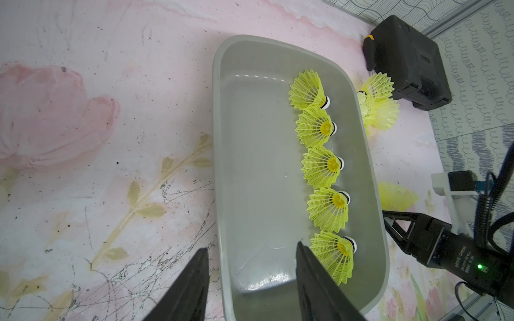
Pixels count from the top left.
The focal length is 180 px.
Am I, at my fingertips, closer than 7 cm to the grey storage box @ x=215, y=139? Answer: no
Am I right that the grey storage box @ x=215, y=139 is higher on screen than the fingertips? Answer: yes
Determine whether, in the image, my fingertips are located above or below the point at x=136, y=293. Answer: above
